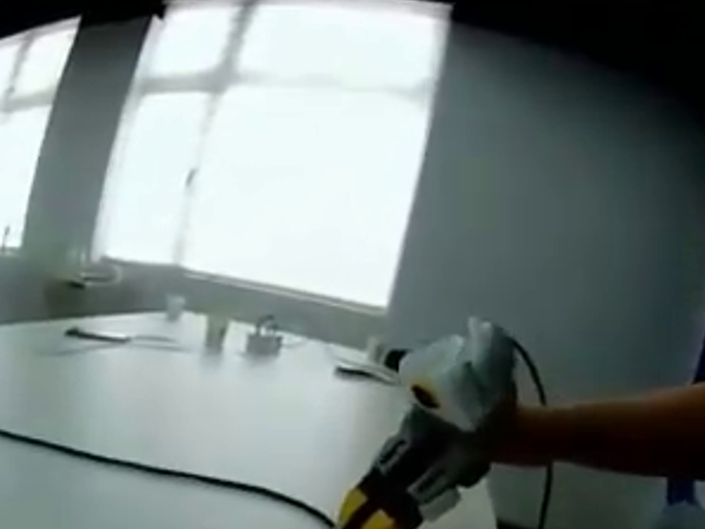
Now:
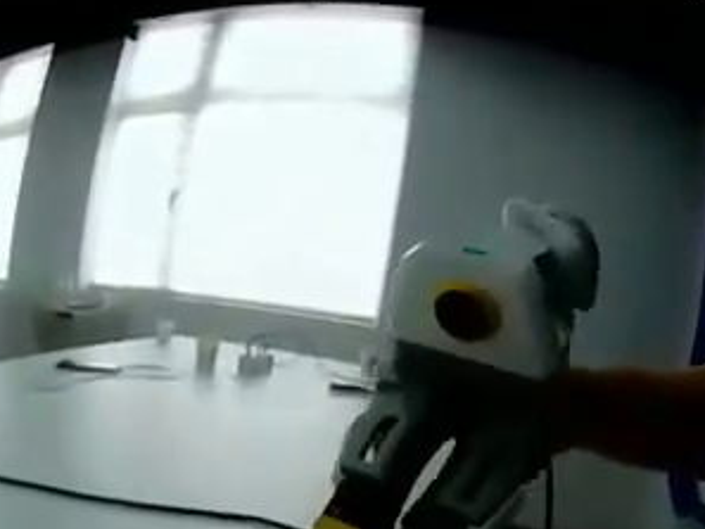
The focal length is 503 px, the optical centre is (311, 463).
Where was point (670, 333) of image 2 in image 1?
[677, 345]
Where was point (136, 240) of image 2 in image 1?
[152, 217]
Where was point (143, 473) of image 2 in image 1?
[149, 438]
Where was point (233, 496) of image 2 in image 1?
[237, 466]
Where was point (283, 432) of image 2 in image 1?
[289, 410]
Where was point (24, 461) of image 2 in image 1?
[31, 420]
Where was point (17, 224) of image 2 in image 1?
[33, 193]
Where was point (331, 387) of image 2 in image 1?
[337, 371]
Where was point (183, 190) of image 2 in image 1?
[202, 170]
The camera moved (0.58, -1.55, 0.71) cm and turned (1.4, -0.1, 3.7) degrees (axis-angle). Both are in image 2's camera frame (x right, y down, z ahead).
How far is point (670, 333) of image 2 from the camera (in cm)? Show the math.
In image 1: (677, 345)
Lens distortion: too large to triangulate
Depth ≈ 194.8 cm
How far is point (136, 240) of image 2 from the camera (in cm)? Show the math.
In image 1: (152, 217)
Lens distortion: too large to triangulate
Depth ≈ 255.0 cm
